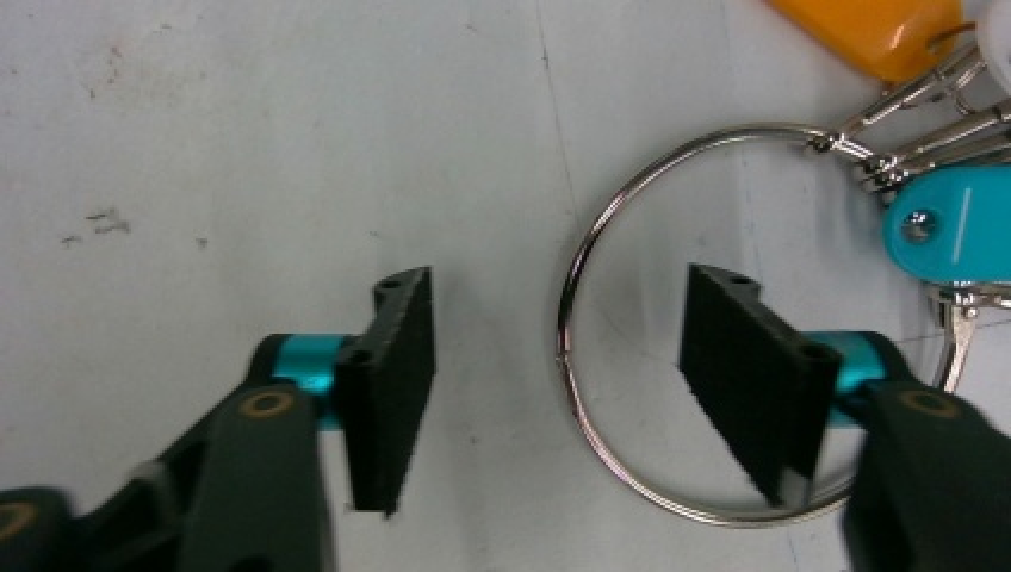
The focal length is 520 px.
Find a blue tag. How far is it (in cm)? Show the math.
Pixel: (954, 225)
Endpoints: (946, 168), (946, 284)
Span in pixels = 284 - 168 = 116 px
Physical span: about 2.2 cm
Distance from the camera = focal length * physical span / span in pixels = 520 * 2.2 / 116 = 9.9 cm
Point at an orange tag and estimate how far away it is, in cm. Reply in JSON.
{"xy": [869, 29], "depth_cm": 9.7}
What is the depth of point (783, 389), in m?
0.07
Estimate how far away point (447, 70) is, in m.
0.10
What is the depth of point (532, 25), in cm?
10.2
